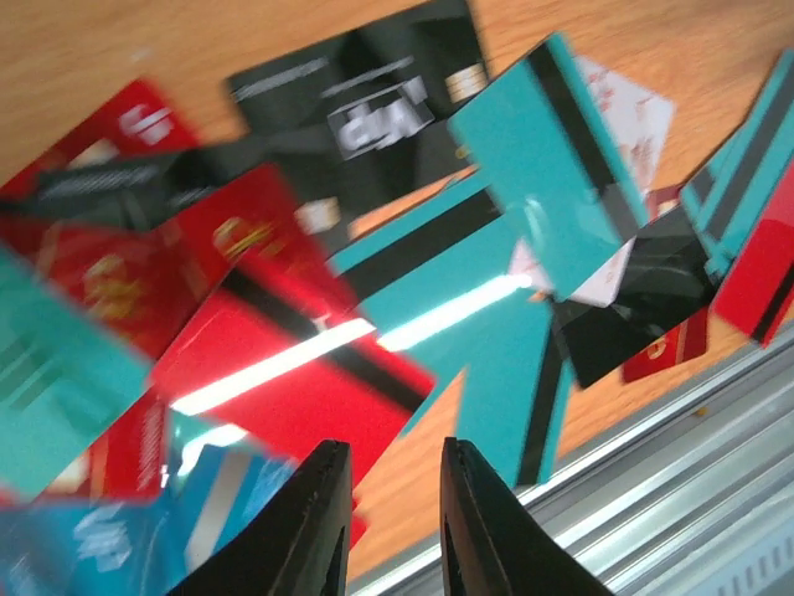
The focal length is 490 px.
Tell me if the big red card at (137, 123) is on the left or right side of the fingertips as seen in the image. left
In the picture, do the jaws of the gripper sit to the left or to the right of the teal credit card at (428, 276)? left
Ignoring horizontal offset, is the teal credit card at (428, 276) down or up from the big red card at (137, 123) in the frame? down
